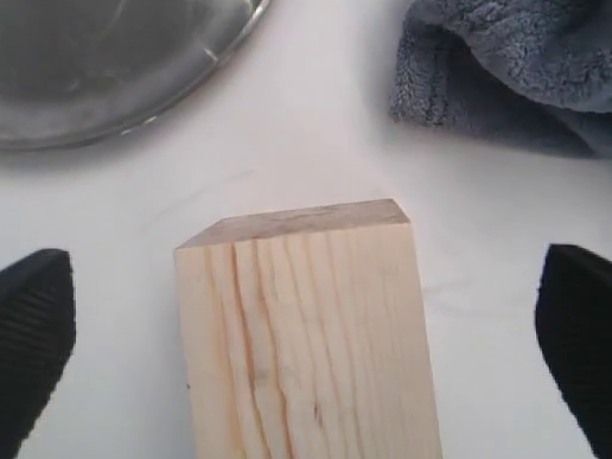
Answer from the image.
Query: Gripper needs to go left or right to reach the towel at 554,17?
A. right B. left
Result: A
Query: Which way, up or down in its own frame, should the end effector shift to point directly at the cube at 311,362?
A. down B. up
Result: A
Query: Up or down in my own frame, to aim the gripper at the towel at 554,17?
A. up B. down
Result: A
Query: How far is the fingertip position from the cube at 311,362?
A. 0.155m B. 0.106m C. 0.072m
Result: C
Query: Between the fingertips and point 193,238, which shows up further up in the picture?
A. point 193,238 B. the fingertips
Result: A
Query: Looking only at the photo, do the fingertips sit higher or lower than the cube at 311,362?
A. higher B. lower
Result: A
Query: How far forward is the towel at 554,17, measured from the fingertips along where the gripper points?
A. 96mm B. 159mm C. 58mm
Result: A
